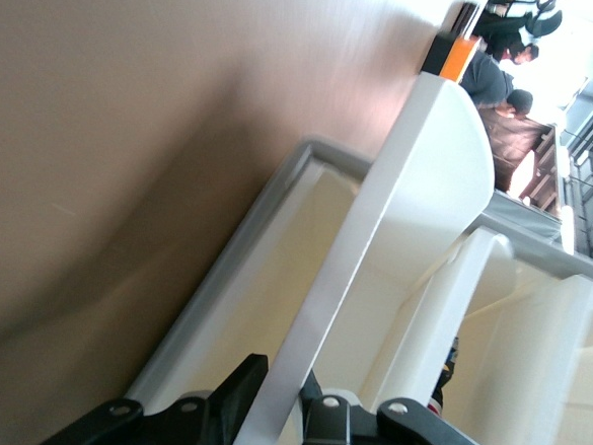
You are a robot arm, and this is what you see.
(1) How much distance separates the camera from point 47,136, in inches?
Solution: 4 in.
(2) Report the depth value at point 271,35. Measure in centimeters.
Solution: 19 cm.
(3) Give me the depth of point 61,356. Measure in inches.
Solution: 7 in.
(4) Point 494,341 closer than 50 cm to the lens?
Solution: Yes.
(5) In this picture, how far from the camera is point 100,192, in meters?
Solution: 0.14 m.
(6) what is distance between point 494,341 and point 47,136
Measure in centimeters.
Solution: 32 cm.
